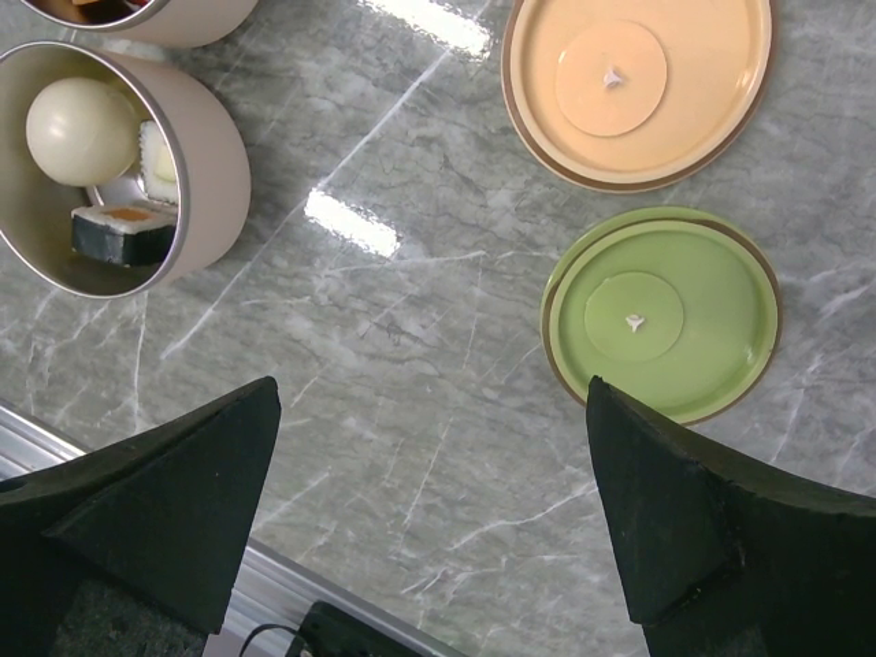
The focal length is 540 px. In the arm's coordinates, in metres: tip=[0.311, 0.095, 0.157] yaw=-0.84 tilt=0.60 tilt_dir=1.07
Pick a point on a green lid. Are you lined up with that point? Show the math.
Green lid: pixel (661, 315)
Where the gripper would land if lowered straight down: (501, 276)
Gap right in the image ≈ 0.080 m
Gap up in the image ≈ -0.013 m
Image right, in the arm's axes = (cos(yaw), sin(yaw)) = (cos(-0.84), sin(-0.84)) = (0.667, -0.745)
Image up, in the arm's axes = (-sin(yaw), cos(yaw)) = (0.745, 0.667)
Move = gap right × image right + gap up × image up = 0.080 × (0.667, -0.745) + (-0.013) × (0.745, 0.667) = (0.044, -0.068) m
Target = tip + move = (0.311, 0.095) + (0.044, -0.068) = (0.355, 0.027) m
Length of the move = √(0.044² + (-0.068)²) = 0.081 m
Lined up (within 0.02 m)? 0.081 ≥ 0.02, so no
